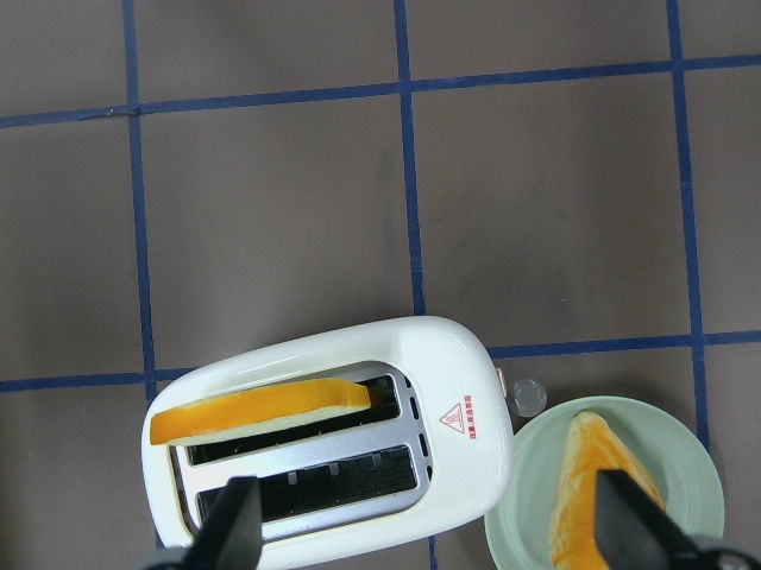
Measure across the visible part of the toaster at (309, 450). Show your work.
Real span ≈ 22.0 cm
Edges: (146, 488), (506, 405)
Span in the image = √((506 − 146)² + (488 − 405)²) = 369 px
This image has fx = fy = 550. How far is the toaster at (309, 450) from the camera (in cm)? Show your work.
Distance = focal length × real span ÷ span in the image = 550 × 22.0 ÷ 369 = 32.8 cm
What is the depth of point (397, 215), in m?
0.49
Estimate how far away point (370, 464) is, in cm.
35.2
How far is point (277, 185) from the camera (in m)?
0.49
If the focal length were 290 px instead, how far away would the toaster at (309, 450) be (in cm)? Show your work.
Distance = focal length × real span ÷ span in the image = 290 × 22.0 ÷ 369 = 17.3 cm
